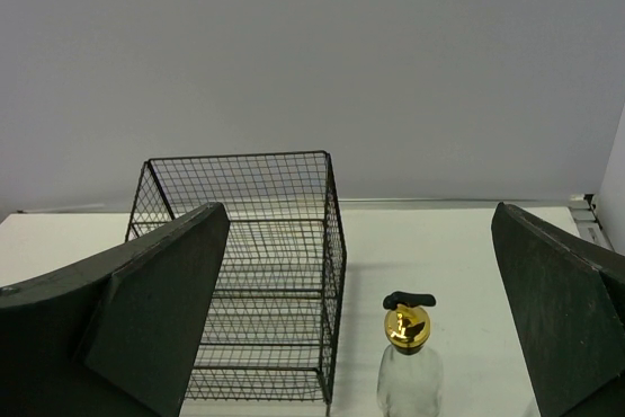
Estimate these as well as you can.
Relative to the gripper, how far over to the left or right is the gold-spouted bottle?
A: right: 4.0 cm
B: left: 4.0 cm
A
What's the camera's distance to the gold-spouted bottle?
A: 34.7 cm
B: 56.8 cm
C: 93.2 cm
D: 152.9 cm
A
